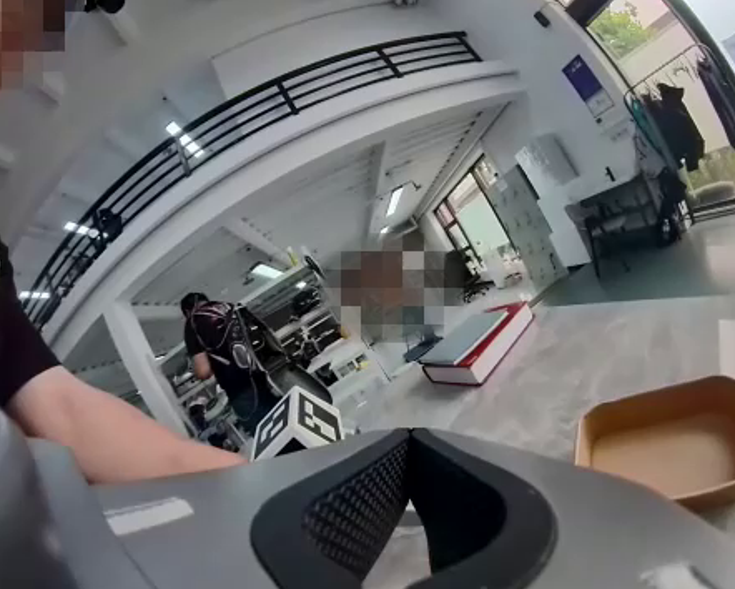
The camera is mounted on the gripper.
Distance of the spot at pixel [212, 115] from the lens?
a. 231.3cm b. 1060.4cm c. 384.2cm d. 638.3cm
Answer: a. 231.3cm
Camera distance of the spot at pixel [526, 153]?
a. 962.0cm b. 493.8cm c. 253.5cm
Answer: c. 253.5cm
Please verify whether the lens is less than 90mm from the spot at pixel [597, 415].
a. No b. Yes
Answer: a. No
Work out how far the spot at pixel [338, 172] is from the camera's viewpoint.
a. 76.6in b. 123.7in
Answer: b. 123.7in
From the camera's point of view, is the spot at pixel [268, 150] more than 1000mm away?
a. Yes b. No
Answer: a. Yes
